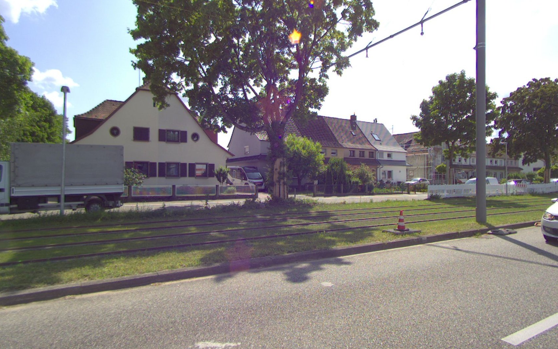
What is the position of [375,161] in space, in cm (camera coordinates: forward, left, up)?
(4688, -1377, 180)

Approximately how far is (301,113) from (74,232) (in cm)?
1425

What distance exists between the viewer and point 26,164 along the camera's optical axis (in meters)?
11.7

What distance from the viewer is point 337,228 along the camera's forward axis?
9.41 m

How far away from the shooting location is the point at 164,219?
11540mm

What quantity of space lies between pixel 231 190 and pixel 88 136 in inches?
472

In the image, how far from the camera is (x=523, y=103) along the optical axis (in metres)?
34.5

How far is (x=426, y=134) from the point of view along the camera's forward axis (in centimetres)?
2697

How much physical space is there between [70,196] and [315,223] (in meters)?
9.79

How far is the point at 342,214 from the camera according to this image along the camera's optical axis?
1325 cm

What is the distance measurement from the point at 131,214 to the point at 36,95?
115 feet

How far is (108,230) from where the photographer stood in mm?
9084

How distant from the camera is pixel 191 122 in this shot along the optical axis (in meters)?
29.1

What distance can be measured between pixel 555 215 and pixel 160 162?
1013 inches

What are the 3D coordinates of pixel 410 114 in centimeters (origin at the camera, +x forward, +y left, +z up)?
(2796, -1119, 494)

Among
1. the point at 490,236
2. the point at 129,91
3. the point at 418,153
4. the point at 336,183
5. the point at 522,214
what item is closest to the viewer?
the point at 490,236

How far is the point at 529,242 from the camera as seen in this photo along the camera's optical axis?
7816 millimetres

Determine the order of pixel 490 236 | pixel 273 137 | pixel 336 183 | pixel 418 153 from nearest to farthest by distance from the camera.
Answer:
1. pixel 490 236
2. pixel 273 137
3. pixel 336 183
4. pixel 418 153

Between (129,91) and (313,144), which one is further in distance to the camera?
(313,144)

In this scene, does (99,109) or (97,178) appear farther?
(99,109)

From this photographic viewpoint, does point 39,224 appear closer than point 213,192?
Yes

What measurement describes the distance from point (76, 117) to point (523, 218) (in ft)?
95.4

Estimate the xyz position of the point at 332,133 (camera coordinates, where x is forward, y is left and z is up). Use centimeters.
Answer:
(4564, -743, 546)
